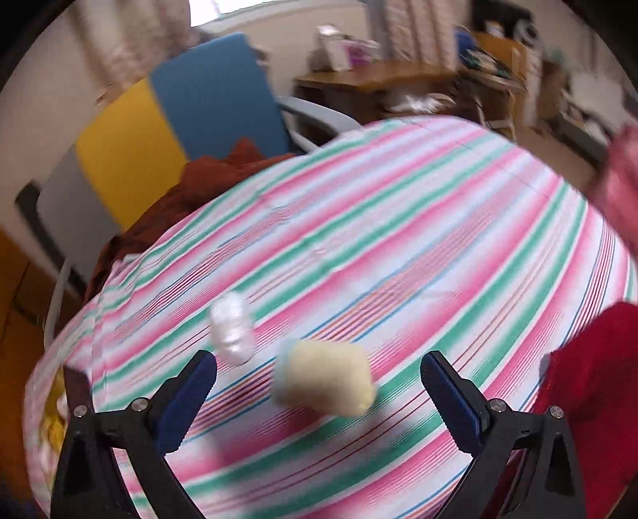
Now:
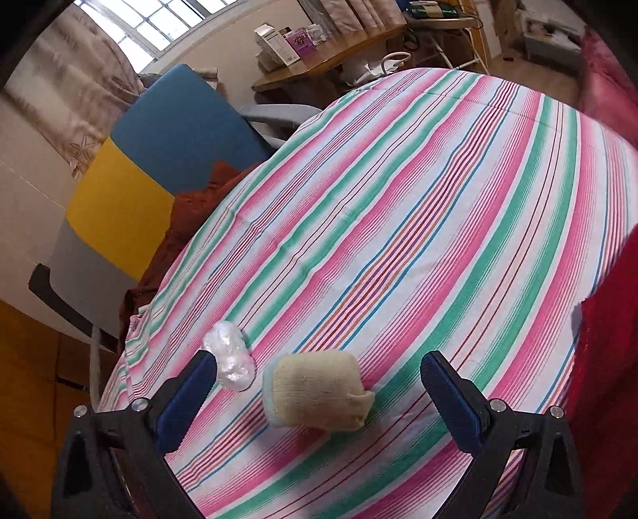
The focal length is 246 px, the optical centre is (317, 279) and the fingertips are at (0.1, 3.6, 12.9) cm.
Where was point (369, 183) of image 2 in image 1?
[400, 208]
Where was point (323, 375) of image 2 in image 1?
[339, 363]
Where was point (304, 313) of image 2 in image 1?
[319, 304]
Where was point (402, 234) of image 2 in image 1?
[421, 261]
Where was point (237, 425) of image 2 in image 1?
[228, 396]
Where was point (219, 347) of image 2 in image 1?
[226, 317]
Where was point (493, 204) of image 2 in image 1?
[498, 259]
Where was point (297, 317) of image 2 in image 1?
[311, 307]
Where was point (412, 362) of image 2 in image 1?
[411, 368]
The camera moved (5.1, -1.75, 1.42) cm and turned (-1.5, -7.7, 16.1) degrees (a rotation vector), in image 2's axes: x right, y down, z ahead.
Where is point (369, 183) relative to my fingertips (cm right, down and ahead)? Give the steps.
In image 1: (400, 208)
Lens distortion: small
Corrected for the turn = (400, 208) rotated by (1.5, 7.7, -16.1) degrees = (413, 171)
Shift in x = 413 − 369 = 44 px
Pixels from centre = 413 − 317 = 96 px
Depth = (focal length × move right − pixels from centre × move ahead) ÷ shift = (246 × 5.1 − 96 × 1.42) ÷ 44 = (1254.6 − 136.32) ÷ 44 = 1118.28 ÷ 44 = 25.4 cm
Right of the camera ≈ 5.7 cm
Down from the camera ≈ -10.7 cm
Offset = (right, down, depth) − fingertips = (5.7, -10.7, 25.4) − (0.1, 3.6, 12.9) = (5.6, -14.3, 12.5) cm
Is that point where the fingertips would close? no
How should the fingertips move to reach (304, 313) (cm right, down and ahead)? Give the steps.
In image 1: (319, 304)
Lens distortion: small
Corrected for the turn = (319, 304) rotated by (1.5, 7.7, -16.1) degrees = (358, 292)
Shift in x = 358 − 304 = 54 px
Pixels from centre = 358 − 317 = 41 px
Depth = (focal length × move right − pixels from centre × move ahead) ÷ shift = (246 × 5.1 − 41 × 1.42) ÷ 54 = (1254.6 − 58.22) ÷ 54 = 1196.38 ÷ 54 = 22.2 cm
Right of the camera = (x − centre x) × depth ÷ focal length = (304 − 317) × 22.2 ÷ 246 = -1.2 cm
Down from the camera = (y − centre y) × depth ÷ focal length = (313 − 279) × 22.2 ÷ 246 = 3.1 cm
Offset = (right, down, depth) − fingertips = (-1.2, 3.1, 22.2) − (0.1, 3.6, 12.9) = (-1.3, -0.5, 9.3) cm
Is that point where the fingertips would close? no
